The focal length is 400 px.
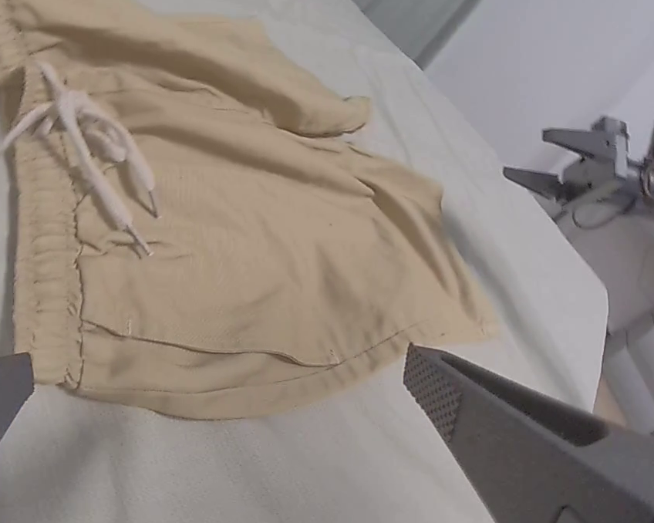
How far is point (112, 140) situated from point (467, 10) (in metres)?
2.266

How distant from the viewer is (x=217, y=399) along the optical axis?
18.6cm

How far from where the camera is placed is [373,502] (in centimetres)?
22.9

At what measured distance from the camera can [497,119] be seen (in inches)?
80.04

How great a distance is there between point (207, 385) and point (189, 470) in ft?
0.130

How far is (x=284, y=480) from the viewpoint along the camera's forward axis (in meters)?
0.199

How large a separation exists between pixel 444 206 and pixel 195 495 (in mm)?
477

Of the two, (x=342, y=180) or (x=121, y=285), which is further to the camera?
(x=342, y=180)

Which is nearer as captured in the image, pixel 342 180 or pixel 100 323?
pixel 100 323

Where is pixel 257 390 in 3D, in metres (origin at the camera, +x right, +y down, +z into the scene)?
(-0.033, 0.067, 0.206)

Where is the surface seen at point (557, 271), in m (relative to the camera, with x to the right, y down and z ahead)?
(0.478, 0.038, 0.820)

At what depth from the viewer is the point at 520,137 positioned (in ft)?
6.613

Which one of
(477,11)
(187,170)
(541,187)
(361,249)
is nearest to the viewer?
(187,170)

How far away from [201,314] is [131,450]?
0.249 feet

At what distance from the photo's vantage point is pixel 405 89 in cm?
89.0

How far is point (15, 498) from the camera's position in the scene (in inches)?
4.53

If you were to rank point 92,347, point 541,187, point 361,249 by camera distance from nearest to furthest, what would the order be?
point 92,347 < point 361,249 < point 541,187

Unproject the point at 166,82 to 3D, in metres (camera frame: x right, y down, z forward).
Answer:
(-0.114, -0.129, 0.254)

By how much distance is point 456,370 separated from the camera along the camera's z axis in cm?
9.2

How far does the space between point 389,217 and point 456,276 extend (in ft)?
0.332

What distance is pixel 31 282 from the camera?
145 mm

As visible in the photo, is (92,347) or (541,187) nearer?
(92,347)

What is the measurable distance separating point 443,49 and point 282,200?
2.156 m
